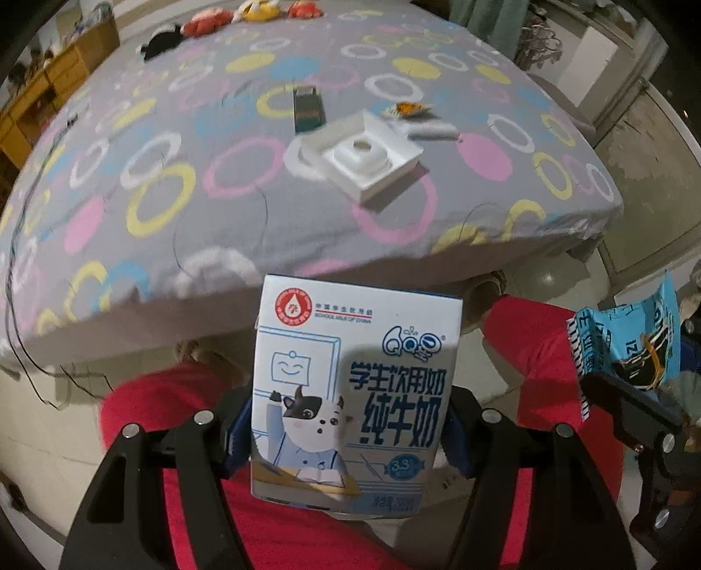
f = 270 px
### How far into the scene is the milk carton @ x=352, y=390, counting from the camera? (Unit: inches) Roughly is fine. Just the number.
3

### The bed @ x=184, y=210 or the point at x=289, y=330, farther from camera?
bed @ x=184, y=210

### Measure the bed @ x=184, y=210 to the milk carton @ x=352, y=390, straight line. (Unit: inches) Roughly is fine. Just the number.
11

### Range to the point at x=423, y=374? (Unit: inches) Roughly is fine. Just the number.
3

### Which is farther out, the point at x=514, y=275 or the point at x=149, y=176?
point at x=514, y=275

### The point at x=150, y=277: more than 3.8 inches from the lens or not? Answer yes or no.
yes

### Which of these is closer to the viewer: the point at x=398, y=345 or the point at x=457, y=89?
point at x=398, y=345

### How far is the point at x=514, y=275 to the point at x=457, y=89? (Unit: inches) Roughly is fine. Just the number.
24

